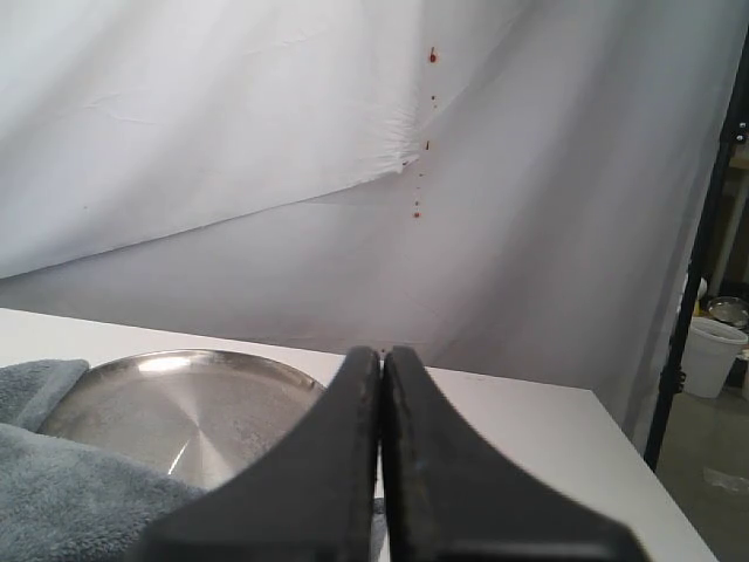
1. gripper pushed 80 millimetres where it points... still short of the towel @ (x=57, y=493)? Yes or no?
yes
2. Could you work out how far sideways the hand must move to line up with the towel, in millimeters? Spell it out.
left: one hundred sixty-seven millimetres
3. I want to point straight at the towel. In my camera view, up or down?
down
